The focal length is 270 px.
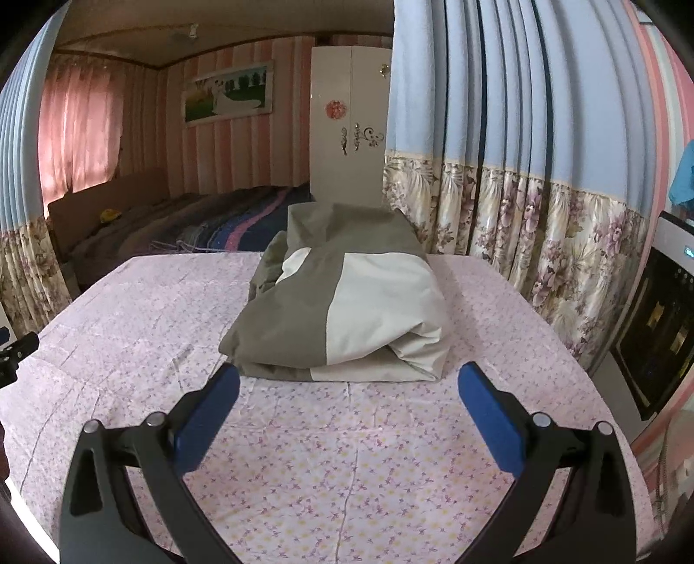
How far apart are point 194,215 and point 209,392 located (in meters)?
2.205

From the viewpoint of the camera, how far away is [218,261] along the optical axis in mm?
576

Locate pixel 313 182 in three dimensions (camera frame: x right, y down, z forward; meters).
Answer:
(-0.355, -1.035, 2.558)

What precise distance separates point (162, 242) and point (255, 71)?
2.543 m

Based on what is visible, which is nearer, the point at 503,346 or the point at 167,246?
the point at 503,346

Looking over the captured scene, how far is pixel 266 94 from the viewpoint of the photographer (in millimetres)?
2533

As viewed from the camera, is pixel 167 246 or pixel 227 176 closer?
pixel 167 246

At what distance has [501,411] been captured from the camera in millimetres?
70

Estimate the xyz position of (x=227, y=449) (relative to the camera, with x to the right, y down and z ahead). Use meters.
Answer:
(-0.112, 0.153, 0.196)

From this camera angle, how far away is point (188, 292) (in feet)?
1.470

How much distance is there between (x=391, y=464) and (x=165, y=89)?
172.33 inches

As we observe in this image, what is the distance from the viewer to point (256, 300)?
28.6 centimetres

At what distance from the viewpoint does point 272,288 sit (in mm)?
312

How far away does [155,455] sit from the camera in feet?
0.153

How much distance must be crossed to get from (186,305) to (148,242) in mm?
1504

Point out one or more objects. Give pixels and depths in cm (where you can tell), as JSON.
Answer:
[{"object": "dark appliance", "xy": [659, 321]}, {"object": "pink floral sheet", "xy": [130, 312], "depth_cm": 37.8}]

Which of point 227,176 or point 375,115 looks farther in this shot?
point 227,176

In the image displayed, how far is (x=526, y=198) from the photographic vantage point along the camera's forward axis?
55.3 cm
